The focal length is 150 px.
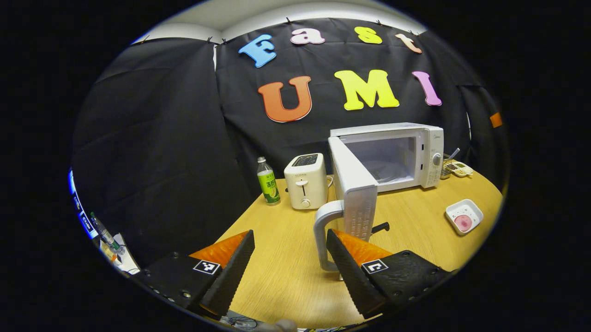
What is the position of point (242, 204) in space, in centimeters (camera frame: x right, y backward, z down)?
(-31.5, -82.7, 24.5)

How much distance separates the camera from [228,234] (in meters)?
0.371

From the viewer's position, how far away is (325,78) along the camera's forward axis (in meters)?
0.662

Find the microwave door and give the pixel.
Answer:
[355, 193]

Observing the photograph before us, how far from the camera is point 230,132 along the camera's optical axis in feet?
2.526

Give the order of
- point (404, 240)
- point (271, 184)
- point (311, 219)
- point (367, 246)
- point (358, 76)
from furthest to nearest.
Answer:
point (358, 76), point (271, 184), point (311, 219), point (404, 240), point (367, 246)

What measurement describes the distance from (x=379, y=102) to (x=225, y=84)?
0.918 meters

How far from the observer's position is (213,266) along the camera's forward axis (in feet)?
0.206

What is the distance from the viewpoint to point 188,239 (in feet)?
1.728

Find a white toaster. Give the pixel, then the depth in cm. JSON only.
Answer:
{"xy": [305, 180], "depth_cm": 42.6}

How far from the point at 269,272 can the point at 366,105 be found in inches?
35.42

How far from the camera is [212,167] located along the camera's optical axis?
2.250 ft

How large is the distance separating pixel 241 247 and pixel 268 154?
2.402 ft

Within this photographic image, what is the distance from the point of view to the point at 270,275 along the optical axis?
222 millimetres

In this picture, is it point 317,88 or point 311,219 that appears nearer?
point 311,219

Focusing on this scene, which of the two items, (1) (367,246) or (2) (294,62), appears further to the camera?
(2) (294,62)

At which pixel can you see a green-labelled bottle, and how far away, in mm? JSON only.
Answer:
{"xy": [268, 181], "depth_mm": 496}

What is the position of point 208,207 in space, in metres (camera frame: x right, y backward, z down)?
(-0.450, -0.653, 0.235)

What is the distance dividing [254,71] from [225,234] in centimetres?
93.7

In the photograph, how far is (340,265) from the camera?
9.2cm
